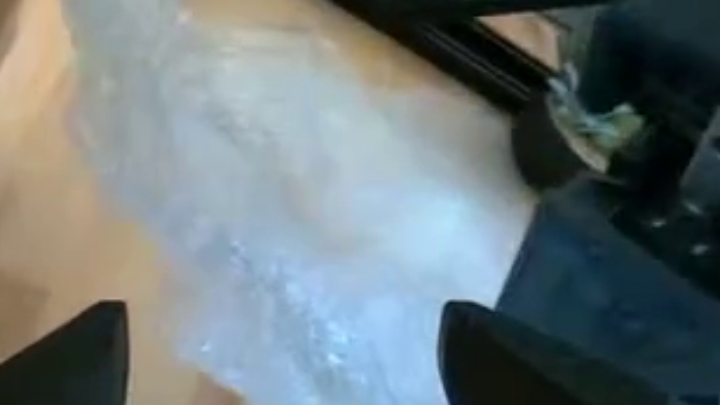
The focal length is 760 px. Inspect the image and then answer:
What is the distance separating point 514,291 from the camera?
0.21 metres

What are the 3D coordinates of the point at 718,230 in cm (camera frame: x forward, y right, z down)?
(17.7, 7.4, 0.6)

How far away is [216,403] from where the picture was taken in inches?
15.12

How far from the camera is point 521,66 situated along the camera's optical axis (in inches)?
28.46

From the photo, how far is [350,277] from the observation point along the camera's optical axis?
0.49 meters

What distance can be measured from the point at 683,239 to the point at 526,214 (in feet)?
1.54

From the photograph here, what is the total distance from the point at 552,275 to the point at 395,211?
346 mm

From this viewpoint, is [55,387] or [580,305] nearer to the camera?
[55,387]

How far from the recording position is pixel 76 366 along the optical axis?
0.252ft

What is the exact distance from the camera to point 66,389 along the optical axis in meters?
0.07

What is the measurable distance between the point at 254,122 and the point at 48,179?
0.531ft

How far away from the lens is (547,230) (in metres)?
0.20

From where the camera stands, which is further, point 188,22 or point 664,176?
point 188,22

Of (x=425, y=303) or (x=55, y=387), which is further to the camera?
(x=425, y=303)

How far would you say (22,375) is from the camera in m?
0.07

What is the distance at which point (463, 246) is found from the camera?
1.897 ft

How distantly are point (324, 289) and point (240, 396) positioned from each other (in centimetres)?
9.7

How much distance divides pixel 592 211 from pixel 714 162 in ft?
0.13

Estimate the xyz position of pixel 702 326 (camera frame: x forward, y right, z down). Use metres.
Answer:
(0.185, 0.074, 0.028)

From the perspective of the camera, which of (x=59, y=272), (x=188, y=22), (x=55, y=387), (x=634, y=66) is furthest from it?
(x=188, y=22)

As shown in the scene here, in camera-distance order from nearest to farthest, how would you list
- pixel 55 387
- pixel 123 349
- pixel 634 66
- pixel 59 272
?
pixel 55 387, pixel 123 349, pixel 634 66, pixel 59 272

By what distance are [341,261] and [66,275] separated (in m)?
0.19

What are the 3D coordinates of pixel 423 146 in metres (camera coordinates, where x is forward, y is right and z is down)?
(0.608, 0.045, -0.044)
